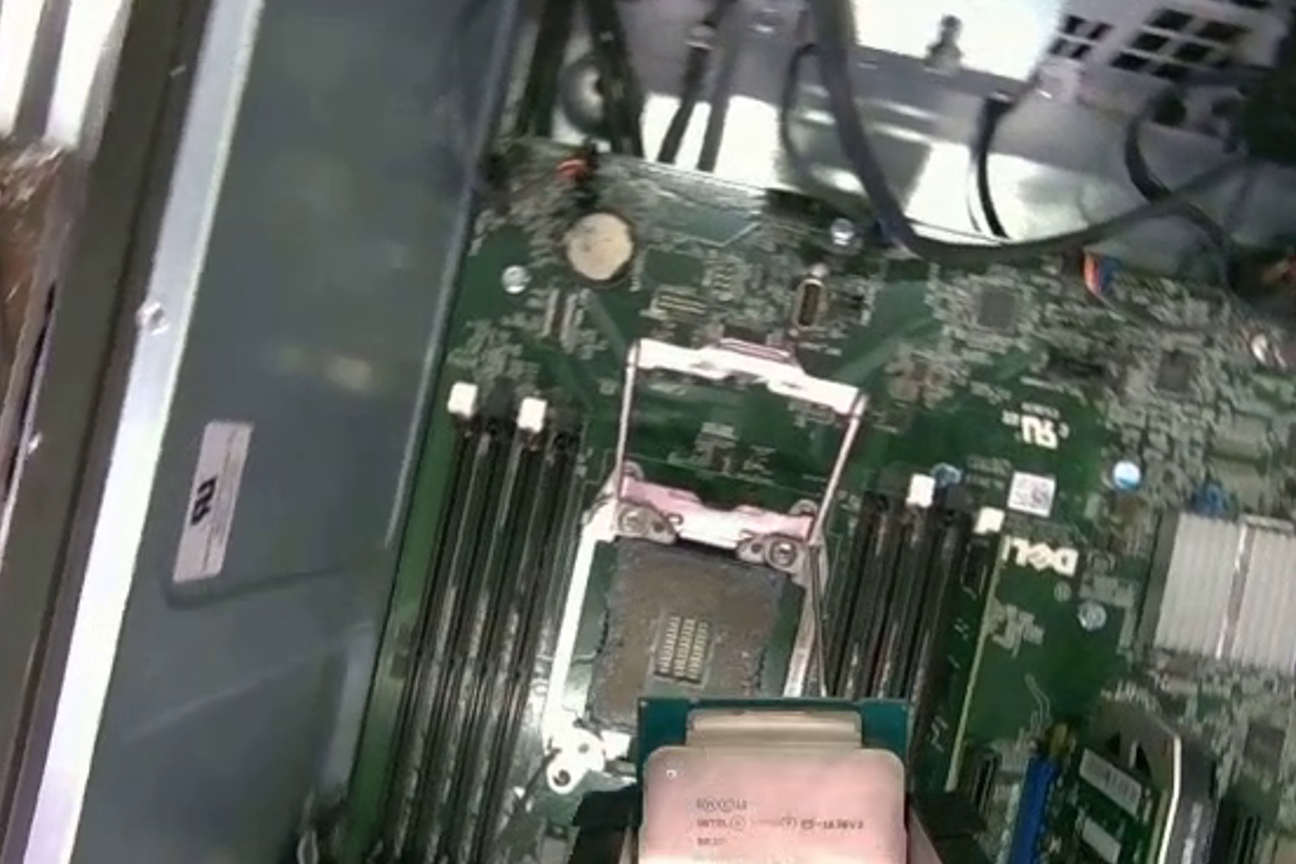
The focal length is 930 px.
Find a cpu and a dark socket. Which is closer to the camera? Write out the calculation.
Cpu: pixel (775, 860), depth ≈ 14.6 cm
Dark socket: pixel (689, 637), depth ≈ 28.3 cm
Compare the depths: 14.6 < 28.3
Closer: cpu
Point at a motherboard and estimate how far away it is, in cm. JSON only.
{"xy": [1076, 604], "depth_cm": 28.9}
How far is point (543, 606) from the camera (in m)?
0.29
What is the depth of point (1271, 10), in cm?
24.8
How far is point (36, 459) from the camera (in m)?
0.14
